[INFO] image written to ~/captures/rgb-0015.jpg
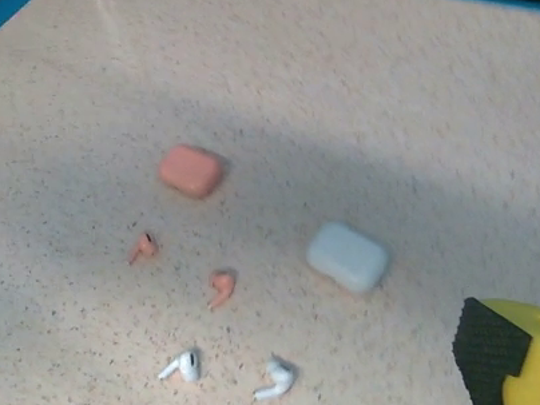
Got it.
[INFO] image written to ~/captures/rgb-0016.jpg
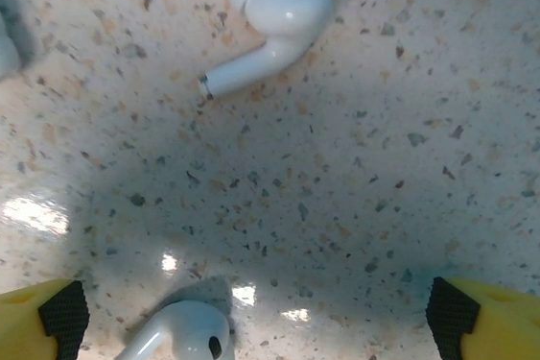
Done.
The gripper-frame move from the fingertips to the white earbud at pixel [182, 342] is 1.8 cm to the left, 0.9 cm down and 0.6 cm back.
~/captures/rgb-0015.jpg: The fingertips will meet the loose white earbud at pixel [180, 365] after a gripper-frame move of 1.1 cm to the left, 25.7 cm down and 20.5 cm forward.
